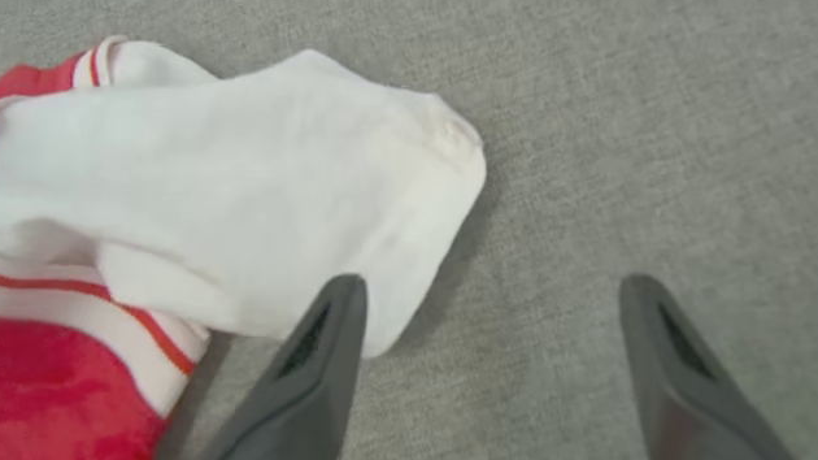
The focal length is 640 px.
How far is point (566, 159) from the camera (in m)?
0.15
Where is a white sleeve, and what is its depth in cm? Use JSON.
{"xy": [268, 181], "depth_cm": 14.5}
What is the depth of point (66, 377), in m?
0.15
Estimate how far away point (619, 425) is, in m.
0.14
